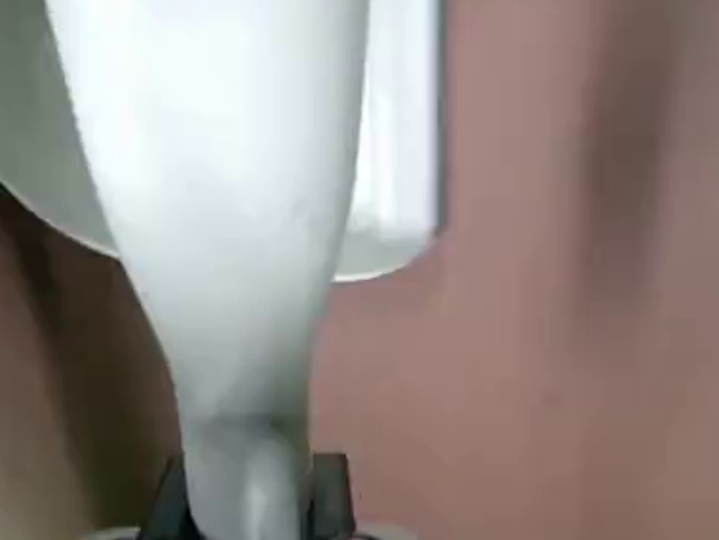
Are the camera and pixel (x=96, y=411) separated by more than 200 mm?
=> yes
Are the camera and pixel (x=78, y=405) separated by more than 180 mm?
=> yes
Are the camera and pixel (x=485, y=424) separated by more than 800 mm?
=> no
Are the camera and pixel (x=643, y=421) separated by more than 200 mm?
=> yes
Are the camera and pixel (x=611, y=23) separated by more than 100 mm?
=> yes
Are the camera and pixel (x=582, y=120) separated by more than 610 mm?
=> no
